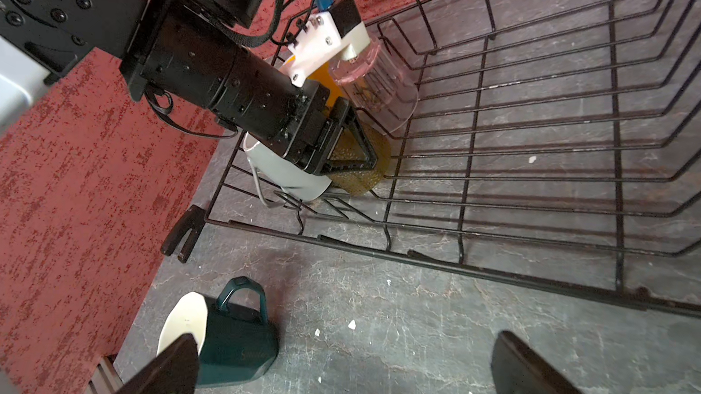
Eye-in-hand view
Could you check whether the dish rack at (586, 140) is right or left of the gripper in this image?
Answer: right
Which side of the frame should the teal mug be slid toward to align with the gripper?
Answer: right
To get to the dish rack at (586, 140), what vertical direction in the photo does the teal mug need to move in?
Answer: up
